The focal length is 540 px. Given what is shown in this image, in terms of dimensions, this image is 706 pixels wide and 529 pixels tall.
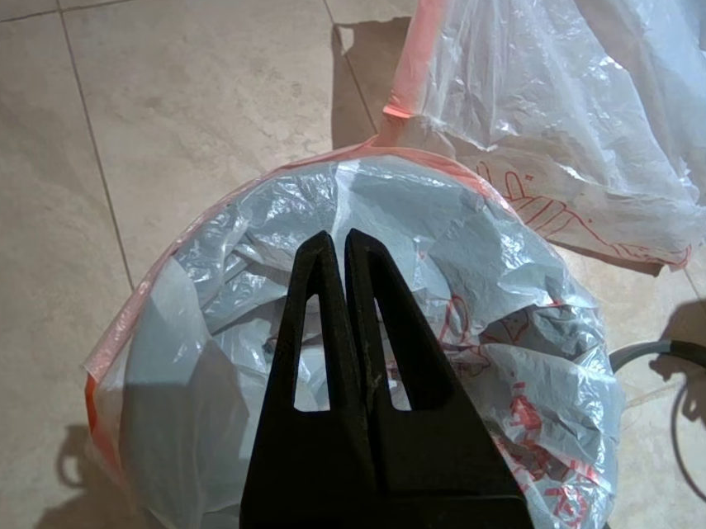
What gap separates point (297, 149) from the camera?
0.621m

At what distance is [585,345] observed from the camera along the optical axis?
30.1 cm

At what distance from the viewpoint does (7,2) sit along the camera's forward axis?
589 millimetres

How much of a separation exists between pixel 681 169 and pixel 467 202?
32.1cm

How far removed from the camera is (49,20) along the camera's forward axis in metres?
0.596

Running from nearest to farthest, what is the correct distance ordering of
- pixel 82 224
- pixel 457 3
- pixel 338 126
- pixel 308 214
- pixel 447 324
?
pixel 308 214
pixel 447 324
pixel 457 3
pixel 82 224
pixel 338 126

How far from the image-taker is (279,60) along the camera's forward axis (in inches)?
25.64

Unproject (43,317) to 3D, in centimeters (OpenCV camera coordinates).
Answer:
(-30.8, 5.3, 49.9)

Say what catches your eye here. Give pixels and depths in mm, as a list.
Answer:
- bin [457, 261]: 309 mm

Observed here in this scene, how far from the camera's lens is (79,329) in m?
0.503

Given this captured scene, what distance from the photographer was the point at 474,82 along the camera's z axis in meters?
0.439

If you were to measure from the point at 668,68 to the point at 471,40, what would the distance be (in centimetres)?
15.5

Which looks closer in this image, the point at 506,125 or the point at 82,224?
the point at 506,125

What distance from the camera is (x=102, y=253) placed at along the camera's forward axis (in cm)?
53.1

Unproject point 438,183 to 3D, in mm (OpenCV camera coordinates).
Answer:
(45, -44, 299)

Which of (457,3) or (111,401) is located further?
(457,3)

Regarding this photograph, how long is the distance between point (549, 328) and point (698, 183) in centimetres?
33.3

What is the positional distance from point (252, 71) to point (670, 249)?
19.61 inches
